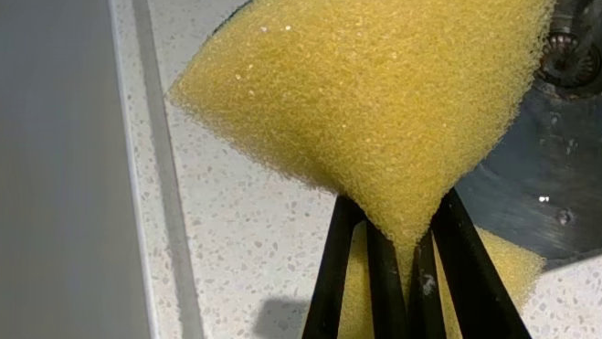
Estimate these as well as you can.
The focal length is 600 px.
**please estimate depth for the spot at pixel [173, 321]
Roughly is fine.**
29 cm

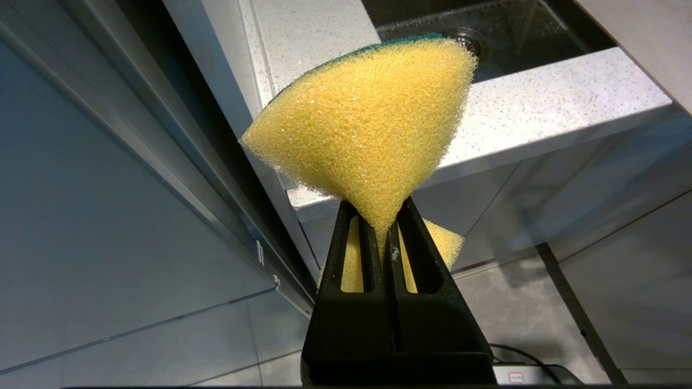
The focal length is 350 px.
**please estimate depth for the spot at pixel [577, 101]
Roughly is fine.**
41 cm

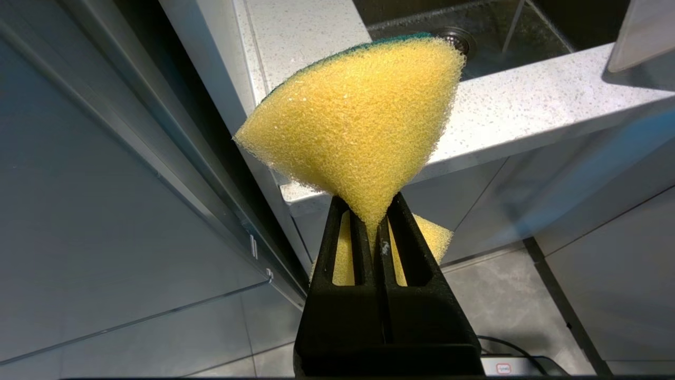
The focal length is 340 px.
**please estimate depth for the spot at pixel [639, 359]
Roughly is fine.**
82 cm

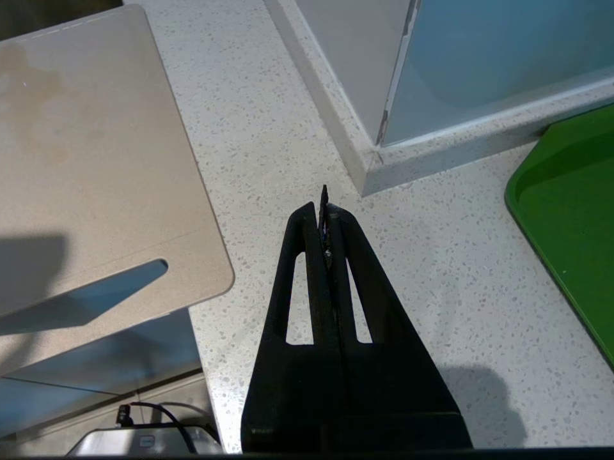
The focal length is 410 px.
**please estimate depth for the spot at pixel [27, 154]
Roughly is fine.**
38 cm

